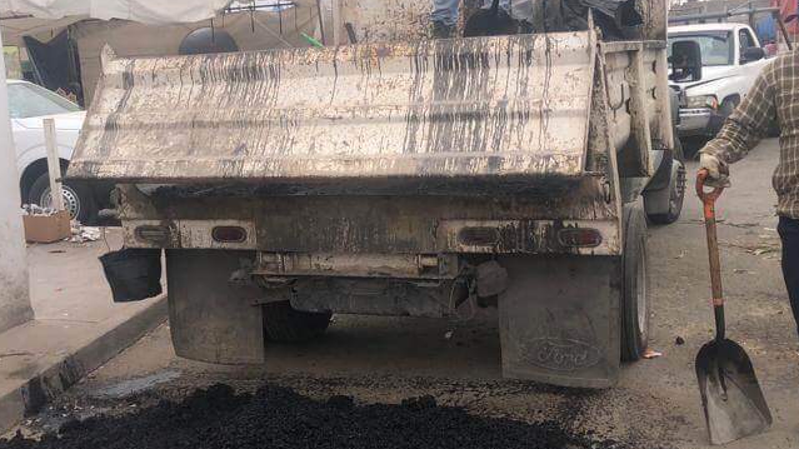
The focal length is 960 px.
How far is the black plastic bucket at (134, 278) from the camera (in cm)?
489.5
